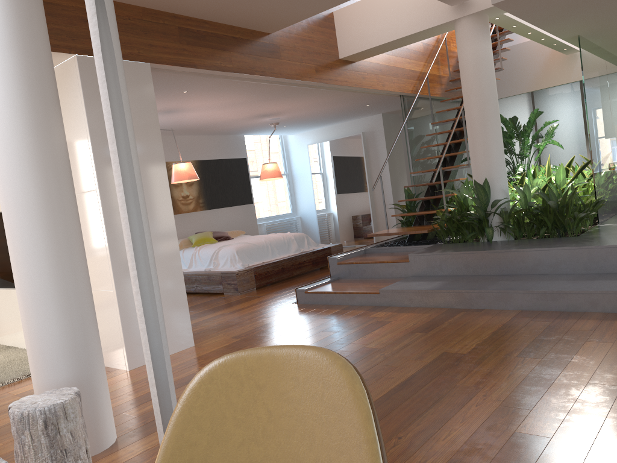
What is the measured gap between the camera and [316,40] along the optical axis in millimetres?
5825

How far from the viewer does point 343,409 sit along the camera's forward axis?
109 cm

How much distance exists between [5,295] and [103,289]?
185cm

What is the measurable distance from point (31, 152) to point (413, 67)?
6.09 meters

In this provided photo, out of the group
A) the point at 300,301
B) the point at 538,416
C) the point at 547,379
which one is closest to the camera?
the point at 538,416

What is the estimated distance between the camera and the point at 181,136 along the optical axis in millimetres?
8794

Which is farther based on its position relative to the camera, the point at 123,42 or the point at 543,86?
the point at 543,86

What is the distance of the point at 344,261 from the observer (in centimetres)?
583

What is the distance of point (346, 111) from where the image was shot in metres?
8.77

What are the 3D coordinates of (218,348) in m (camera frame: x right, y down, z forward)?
(-0.70, 0.91, 4.13)

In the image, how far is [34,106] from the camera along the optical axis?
242 cm

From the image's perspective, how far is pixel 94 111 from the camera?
12.5ft

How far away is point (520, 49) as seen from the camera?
29.3 feet

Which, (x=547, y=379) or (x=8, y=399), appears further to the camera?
(x=8, y=399)

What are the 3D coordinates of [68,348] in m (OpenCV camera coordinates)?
(-1.11, 0.54, 2.47)

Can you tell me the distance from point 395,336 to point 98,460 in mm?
2093

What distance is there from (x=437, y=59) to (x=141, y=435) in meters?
7.08

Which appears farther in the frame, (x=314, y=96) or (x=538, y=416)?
(x=314, y=96)

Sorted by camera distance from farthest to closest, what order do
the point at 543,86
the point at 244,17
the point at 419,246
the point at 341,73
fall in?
1. the point at 543,86
2. the point at 341,73
3. the point at 419,246
4. the point at 244,17

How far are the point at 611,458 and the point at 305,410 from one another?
1.39 metres

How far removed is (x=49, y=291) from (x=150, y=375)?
2.22ft

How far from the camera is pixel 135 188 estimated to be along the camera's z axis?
223 cm

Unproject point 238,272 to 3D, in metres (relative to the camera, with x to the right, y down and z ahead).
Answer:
(-0.85, 0.49, 6.47)
